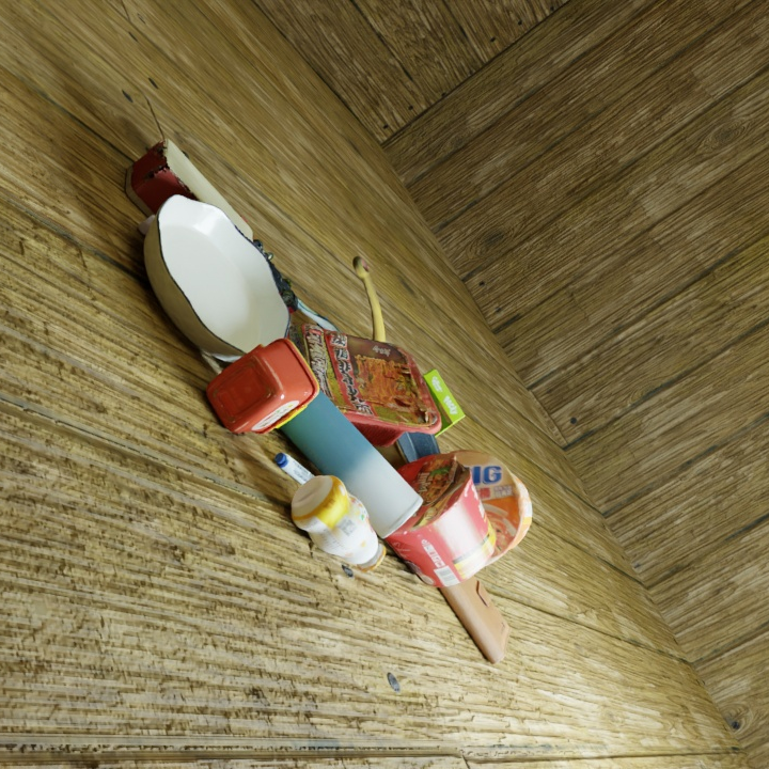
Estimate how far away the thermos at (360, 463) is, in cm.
108.1
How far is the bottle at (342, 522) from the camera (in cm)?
98.7
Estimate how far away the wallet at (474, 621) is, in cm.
127.4
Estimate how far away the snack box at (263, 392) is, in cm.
98.6
